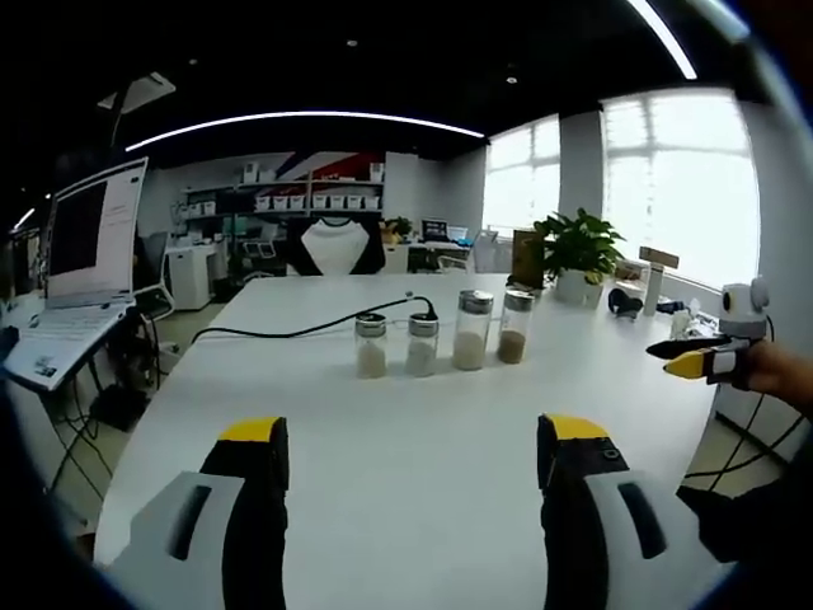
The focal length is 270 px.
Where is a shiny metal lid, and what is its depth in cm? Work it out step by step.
Location: (475, 301)
Opposite edges: (459, 302), (492, 302)
Apparent span = 492 - 459 = 33 px
Real span ≈ 5.1 cm
Depth = focal length × real span / apparent span = 270 × 5.1 / 33 = 41.7 cm
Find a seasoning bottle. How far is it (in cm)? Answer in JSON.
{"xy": [517, 304], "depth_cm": 42.0}
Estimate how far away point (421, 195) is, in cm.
510.8
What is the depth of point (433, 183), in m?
5.154
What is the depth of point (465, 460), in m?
0.237
